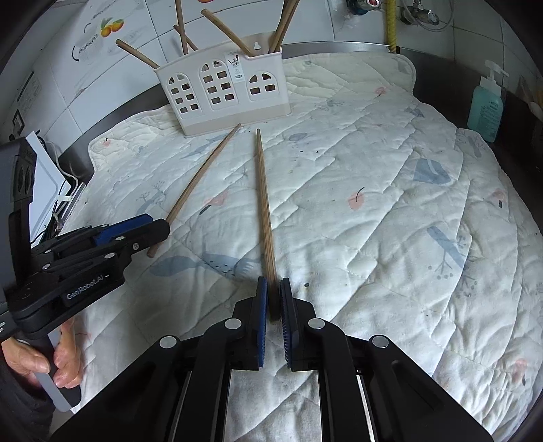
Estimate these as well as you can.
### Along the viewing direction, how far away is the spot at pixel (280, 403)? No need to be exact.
About 3 inches.

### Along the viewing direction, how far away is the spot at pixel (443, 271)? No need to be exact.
About 4 inches.

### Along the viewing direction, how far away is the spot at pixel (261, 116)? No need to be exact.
About 11 inches.

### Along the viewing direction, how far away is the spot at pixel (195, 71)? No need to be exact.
About 9 inches.

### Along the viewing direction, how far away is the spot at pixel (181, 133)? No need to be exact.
About 14 inches.

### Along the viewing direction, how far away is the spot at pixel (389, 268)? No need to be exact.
About 5 inches.

